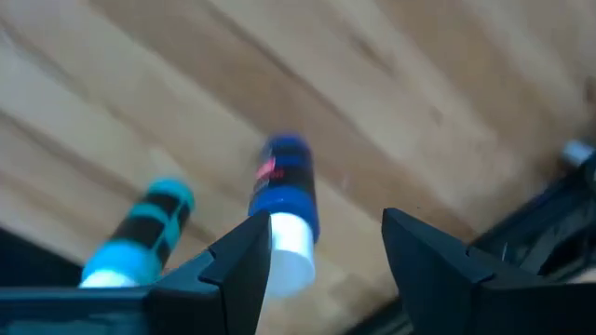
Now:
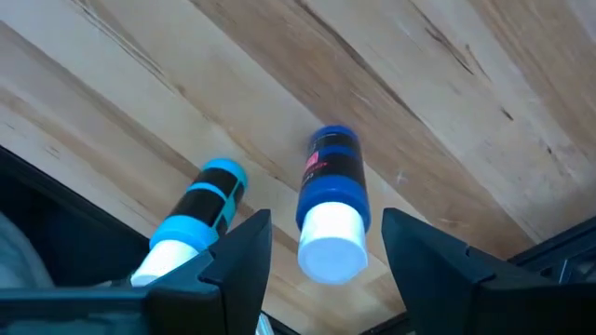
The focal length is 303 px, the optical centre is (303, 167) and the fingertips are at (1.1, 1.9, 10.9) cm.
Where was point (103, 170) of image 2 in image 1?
[33, 202]
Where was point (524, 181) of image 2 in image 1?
[462, 177]
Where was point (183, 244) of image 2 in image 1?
[120, 272]
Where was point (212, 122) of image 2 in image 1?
[150, 143]
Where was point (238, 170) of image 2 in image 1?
[182, 190]
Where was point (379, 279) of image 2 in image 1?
[339, 285]
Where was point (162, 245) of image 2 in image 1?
[97, 274]
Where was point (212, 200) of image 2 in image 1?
[152, 224]
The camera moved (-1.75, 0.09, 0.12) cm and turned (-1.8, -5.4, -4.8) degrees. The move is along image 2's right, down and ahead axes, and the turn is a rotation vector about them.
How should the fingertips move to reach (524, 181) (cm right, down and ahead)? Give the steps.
Match in image 1: (462, 177)
Lens distortion: small, but the shift is too small to rely on once the turn is undone
Depth by eye ≈ 19.6 cm
Right of the camera ≈ 14.5 cm
Down from the camera ≈ 0.9 cm
Offset = (right, down, depth) - fingertips = (14.5, 0.9, 19.6) - (1.1, 1.9, 10.9) = (13.4, -1.0, 8.7) cm
Between the fingers? no
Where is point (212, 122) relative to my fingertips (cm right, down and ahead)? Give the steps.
Match in image 1: (150, 143)
Lens distortion: small
Corrected for the turn = (150, 143) rotated by (1.8, 5.4, 4.8) degrees = (187, 123)
Shift in x = 187 - 212 = -25 px
Pixels from centre = 187 - 303 = -116 px
Depth = (focal length × move right - pixels from centre × move ahead) / shift = (303 × (-1.75) - (-116) × 0.12) / (-25) = (-530.25 - (-13.92)) / (-25) = -516.33 / (-25) = 20.7 cm
Right of the camera = (x - centre x) × depth / focal length = (212 - 303) × 20.7 / 303 = -6.2 cm
Down from the camera = (y - centre y) × depth / focal length = (122 - 167) × 20.7 / 303 = -3.1 cm
Offset = (right, down, depth) - fingertips = (-6.2, -3.1, 20.7) - (1.1, 1.9, 10.9) = (-7.3, -5.0, 9.8) cm
Between the fingers? no
